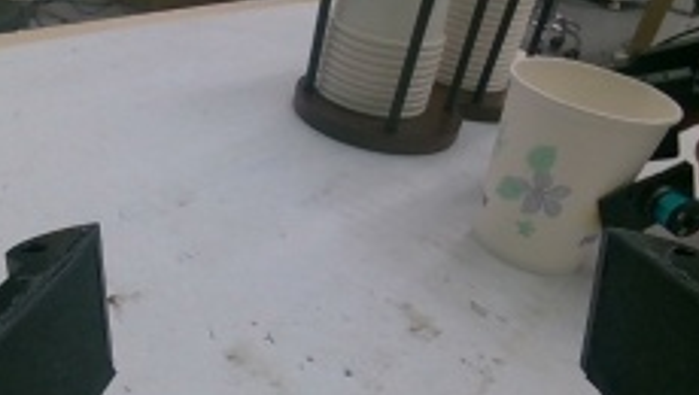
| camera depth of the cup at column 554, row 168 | 0.290 m |
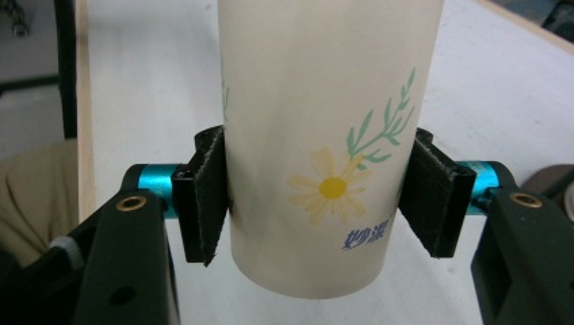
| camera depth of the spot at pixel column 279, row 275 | 0.076 m |
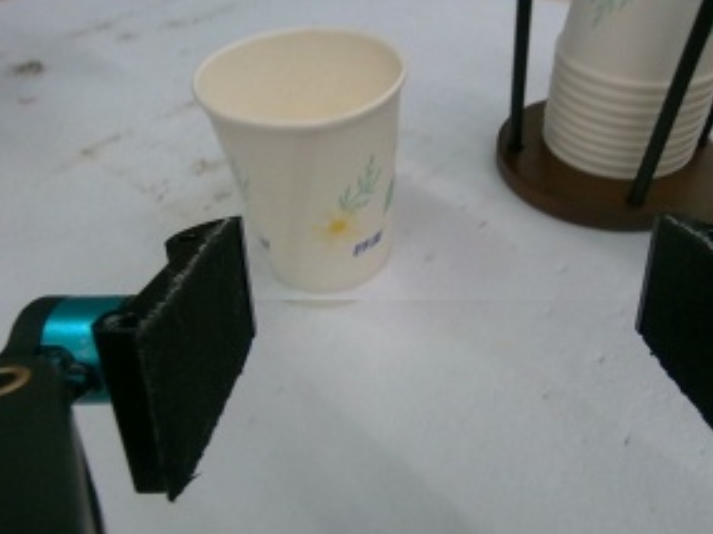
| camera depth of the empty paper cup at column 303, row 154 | 0.170 m |
